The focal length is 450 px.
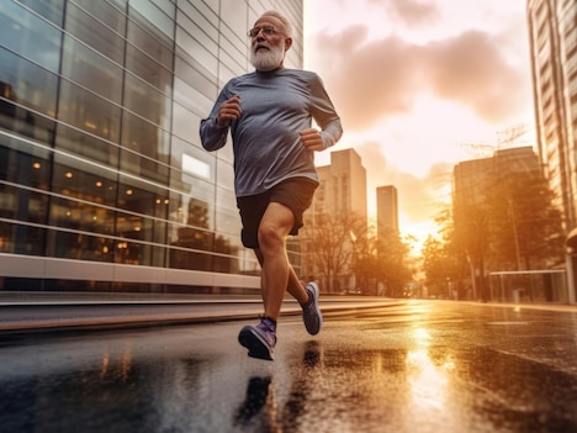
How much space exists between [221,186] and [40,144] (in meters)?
11.8

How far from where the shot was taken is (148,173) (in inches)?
745

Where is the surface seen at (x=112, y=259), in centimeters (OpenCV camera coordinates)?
(-641, 157, 1606)

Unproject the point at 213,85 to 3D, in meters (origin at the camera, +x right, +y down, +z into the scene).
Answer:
(-4.14, -7.22, 24.73)

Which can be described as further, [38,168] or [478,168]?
[478,168]

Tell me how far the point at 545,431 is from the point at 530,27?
274ft

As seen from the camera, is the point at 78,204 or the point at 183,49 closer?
the point at 78,204

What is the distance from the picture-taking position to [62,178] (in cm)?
1449

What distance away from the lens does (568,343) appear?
11.1 ft

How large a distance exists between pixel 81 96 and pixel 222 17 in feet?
41.8

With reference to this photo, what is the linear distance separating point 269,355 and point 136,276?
15.7 metres

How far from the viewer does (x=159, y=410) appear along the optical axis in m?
1.33

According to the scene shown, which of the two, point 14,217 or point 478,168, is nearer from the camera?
point 14,217

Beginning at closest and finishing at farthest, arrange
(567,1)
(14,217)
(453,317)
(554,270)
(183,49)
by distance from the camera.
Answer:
(453,317) < (14,217) < (183,49) < (554,270) < (567,1)

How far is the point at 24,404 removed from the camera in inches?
54.1

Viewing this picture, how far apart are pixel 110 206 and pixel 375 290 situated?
54429 millimetres

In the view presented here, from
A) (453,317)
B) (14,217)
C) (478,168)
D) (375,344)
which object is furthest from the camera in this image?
(478,168)

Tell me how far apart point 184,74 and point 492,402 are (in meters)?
22.8

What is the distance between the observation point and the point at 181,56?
22076mm

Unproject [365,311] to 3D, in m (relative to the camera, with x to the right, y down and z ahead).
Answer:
(1.92, 2.38, 11.50)

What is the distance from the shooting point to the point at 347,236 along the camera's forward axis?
48986 millimetres

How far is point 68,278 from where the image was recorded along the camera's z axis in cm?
1371

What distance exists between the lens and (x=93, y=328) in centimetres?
513
